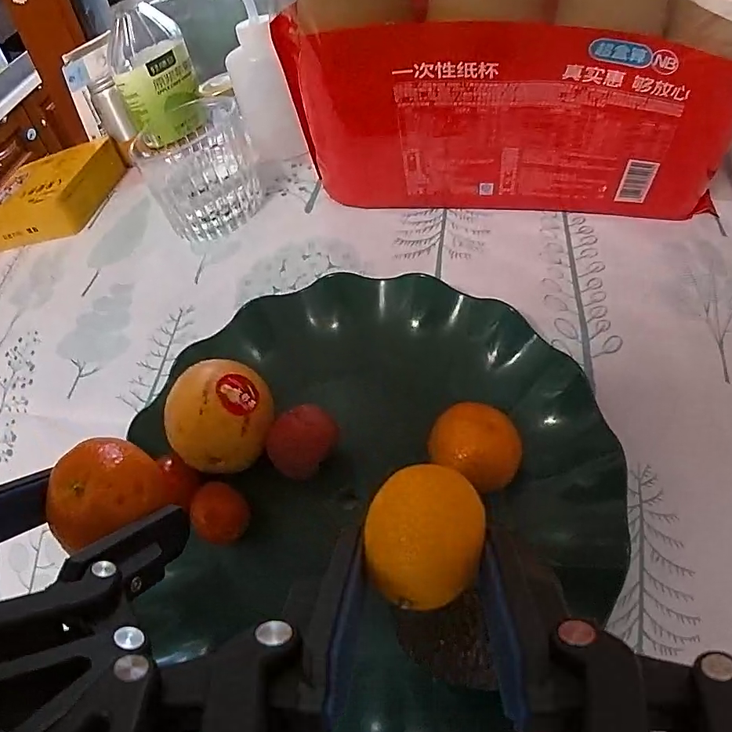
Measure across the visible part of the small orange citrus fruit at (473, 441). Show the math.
Physical size ≈ 3.9 cm
Endpoints: (438, 418), (517, 469)
Apparent size = √((517 − 438)² + (469 − 418)²) = 94 px
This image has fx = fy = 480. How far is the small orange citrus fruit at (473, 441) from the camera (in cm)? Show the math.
Depth = focal length × physical size ÷ apparent size = 480 × 3.9 ÷ 94 = 19.9 cm
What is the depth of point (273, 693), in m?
0.068
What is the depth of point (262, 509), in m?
0.215
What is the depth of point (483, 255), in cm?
28.7
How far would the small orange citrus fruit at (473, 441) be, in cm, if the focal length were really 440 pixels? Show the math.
Depth = focal length × physical size ÷ apparent size = 440 × 3.9 ÷ 94 = 18.3 cm
